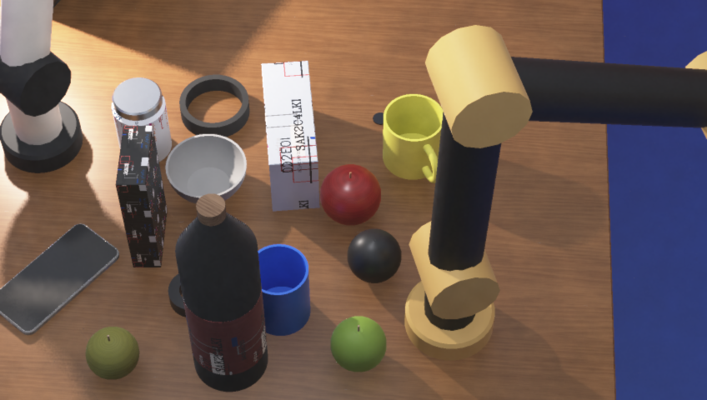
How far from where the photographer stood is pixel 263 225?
191.3cm

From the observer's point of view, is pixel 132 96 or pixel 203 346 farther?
pixel 132 96

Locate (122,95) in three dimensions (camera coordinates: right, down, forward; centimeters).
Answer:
(-29.1, -13.2, 190.1)

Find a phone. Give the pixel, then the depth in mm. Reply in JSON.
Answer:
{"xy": [55, 278], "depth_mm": 1856}

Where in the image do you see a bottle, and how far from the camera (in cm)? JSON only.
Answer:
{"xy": [223, 297], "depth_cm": 160.6}

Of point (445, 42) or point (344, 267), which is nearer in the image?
point (445, 42)

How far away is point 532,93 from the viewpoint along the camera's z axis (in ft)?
4.82

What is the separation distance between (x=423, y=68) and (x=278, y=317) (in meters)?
0.47

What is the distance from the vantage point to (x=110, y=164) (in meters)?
1.97

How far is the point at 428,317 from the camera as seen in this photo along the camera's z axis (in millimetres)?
1786

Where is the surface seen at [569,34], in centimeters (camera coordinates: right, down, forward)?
(30.1, -23.1, 210.6)

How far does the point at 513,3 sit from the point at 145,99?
56.7cm

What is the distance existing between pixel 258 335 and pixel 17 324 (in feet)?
1.04

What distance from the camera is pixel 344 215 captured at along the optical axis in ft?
6.13

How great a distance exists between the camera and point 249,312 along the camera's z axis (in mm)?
1656

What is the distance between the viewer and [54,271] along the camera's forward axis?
6.110ft

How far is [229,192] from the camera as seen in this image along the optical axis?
6.218 ft

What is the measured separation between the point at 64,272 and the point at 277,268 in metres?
0.27

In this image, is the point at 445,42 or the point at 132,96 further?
the point at 132,96
